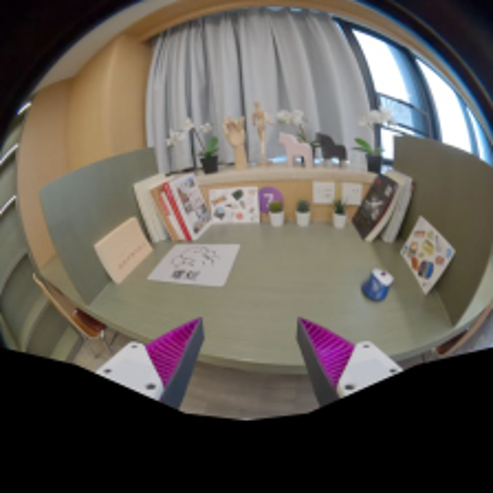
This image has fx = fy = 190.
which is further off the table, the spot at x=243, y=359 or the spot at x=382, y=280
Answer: The spot at x=382, y=280 is higher.
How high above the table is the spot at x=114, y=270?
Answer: It's 41 mm up.
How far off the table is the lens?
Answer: The camera is at 327 mm.
